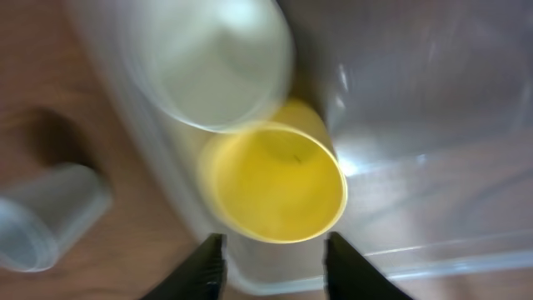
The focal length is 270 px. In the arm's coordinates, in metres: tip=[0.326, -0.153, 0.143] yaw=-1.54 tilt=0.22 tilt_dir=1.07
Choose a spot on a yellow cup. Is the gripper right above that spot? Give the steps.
Yellow cup: pixel (272, 179)
Going straight down, the gripper lands at: (299, 139)
Gap right in the picture ≈ -0.016 m
Gap up in the picture ≈ -0.022 m
Picture right, in the arm's axes = (cos(yaw), sin(yaw)) = (cos(-1.54), sin(-1.54)) = (0.031, -1.000)
Picture up, in the arm's axes = (-sin(yaw), cos(yaw)) = (1.000, 0.031)
Move = gap right × picture right + gap up × picture up = -0.016 × (0.031, -1.000) + (-0.022) × (1.000, 0.031) = (-0.022, 0.015) m
Goal = tip + move = (0.326, -0.153) + (-0.022, 0.015) = (0.304, -0.138) m
Length of the move = √((-0.022)² + 0.015²) = 0.027 m
Lined up (within 0.02 m)? 0.027 ≥ 0.02, so no
